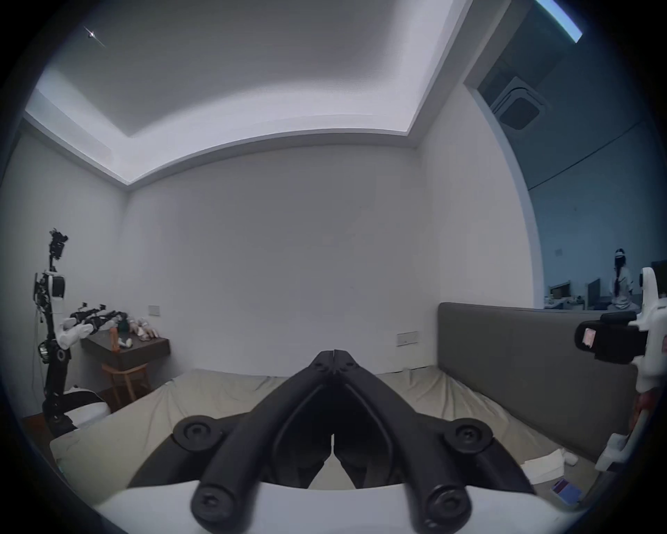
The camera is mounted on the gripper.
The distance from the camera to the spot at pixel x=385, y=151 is 1.5 m.
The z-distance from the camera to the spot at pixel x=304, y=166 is 1.5 m.
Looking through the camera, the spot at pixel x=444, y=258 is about 1.3 m away.
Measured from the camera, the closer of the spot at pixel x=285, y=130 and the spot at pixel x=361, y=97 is the spot at pixel x=361, y=97.
